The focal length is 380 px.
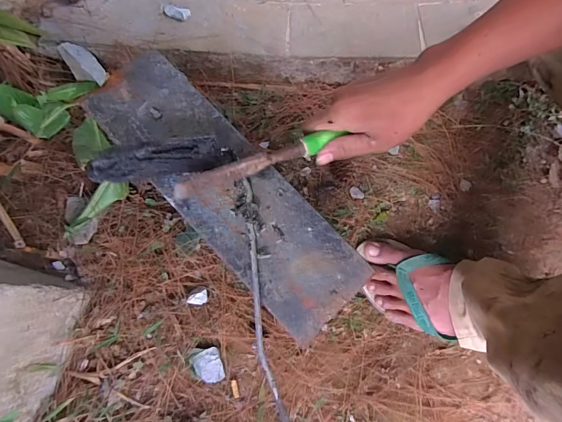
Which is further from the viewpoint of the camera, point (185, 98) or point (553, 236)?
point (553, 236)

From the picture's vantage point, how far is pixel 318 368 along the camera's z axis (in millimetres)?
522

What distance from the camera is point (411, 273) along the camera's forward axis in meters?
0.507

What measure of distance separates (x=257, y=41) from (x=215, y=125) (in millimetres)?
240

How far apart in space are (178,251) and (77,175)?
0.184 m

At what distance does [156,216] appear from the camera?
56.6cm

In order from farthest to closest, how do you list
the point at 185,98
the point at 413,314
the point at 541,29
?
the point at 413,314 → the point at 185,98 → the point at 541,29

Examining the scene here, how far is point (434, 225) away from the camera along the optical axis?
1.865ft

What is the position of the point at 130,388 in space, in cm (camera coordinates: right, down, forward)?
(-19.7, 23.3, 50.7)

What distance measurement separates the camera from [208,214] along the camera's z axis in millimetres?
374

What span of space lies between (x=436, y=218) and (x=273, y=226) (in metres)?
0.318

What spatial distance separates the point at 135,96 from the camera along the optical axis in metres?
0.405

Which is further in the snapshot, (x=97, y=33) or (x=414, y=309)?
(x=97, y=33)

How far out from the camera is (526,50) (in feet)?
1.071

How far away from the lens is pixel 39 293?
446 millimetres

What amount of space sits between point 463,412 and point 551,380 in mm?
364

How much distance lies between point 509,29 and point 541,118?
1.234ft

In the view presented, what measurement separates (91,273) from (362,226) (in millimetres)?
397

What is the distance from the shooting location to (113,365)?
0.510m

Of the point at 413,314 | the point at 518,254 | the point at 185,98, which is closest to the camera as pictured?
the point at 185,98

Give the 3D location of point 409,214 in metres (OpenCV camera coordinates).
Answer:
(0.200, 0.005, 0.576)

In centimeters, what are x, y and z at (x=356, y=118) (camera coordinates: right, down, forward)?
(7.4, -8.9, 36.2)

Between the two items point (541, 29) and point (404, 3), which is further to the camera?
point (404, 3)
